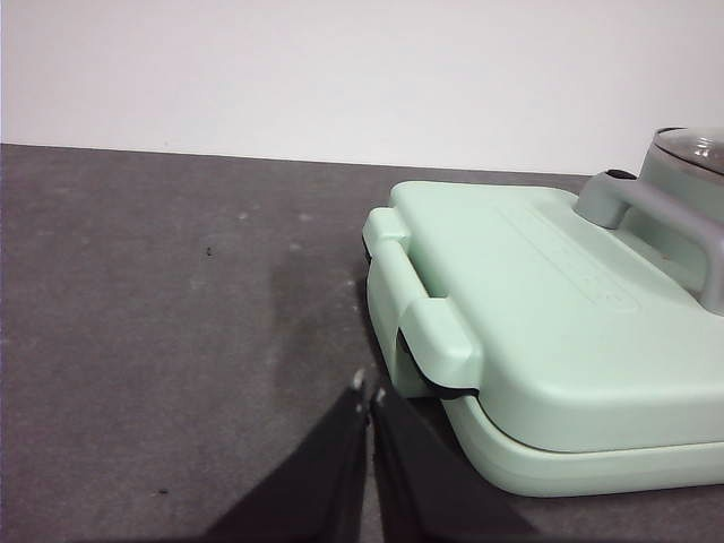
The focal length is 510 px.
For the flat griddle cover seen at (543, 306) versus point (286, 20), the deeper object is point (286, 20).
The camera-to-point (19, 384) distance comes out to 28cm.
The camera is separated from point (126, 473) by 24cm.
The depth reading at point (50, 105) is 61cm.
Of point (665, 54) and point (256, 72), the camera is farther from point (665, 54).
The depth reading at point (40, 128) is 62cm.
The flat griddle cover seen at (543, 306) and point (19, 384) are 28cm apart.
